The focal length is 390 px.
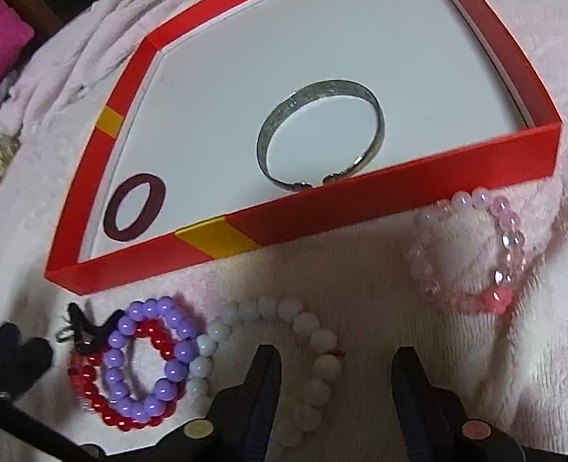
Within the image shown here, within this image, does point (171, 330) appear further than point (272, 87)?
No

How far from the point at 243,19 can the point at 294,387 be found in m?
0.294

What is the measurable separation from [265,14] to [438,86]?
0.183m

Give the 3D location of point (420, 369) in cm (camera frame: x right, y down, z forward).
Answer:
(3.7, 3.8, 9.6)

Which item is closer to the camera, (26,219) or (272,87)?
(272,87)

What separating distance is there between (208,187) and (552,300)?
16.7 cm

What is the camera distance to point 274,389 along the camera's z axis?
0.107m

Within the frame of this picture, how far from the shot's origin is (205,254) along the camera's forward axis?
6.87 inches

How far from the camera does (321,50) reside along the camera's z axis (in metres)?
0.219

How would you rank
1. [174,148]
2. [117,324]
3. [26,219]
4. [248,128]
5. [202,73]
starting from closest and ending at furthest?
[117,324]
[248,128]
[174,148]
[202,73]
[26,219]

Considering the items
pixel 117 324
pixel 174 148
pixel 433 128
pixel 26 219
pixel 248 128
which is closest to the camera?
pixel 433 128

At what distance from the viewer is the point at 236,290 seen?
0.167m

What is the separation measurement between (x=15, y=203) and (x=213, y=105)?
353 mm

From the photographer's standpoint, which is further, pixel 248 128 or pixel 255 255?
pixel 248 128

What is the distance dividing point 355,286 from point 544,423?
0.273 feet

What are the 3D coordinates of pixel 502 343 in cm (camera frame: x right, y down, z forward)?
(6.8, 3.5, 10.4)

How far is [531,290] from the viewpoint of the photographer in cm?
10.4

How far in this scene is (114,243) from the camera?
0.732ft

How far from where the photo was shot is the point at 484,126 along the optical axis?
14.5cm

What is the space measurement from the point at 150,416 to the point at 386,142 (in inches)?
6.21

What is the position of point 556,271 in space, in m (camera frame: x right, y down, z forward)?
(0.087, 0.012, 0.103)

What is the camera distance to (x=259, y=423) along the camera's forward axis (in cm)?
8.9

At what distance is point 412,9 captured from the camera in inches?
8.13
